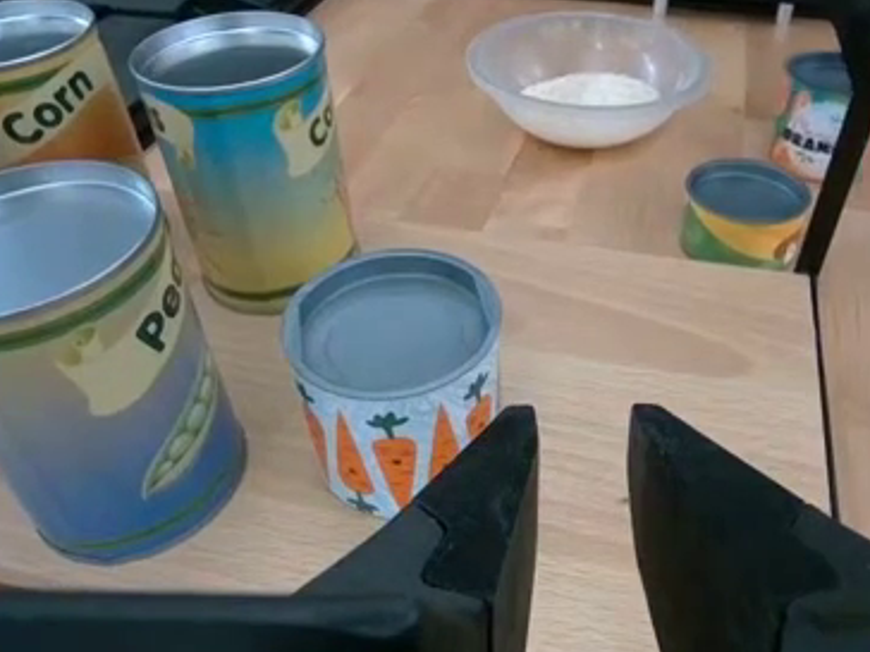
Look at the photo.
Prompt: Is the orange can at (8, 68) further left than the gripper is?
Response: Yes.

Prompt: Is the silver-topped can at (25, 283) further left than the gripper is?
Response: Yes.

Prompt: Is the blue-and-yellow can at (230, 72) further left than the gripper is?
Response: Yes.

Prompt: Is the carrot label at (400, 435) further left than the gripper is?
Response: Yes.

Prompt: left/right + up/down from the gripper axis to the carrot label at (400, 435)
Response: 39 mm left, 51 mm down.

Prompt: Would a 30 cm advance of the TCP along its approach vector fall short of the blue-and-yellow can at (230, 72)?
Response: No.

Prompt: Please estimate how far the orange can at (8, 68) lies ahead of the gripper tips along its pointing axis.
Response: Roughly 180 mm.

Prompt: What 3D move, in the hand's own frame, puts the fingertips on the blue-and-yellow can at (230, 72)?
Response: 109 mm left, 38 mm up, 188 mm forward.

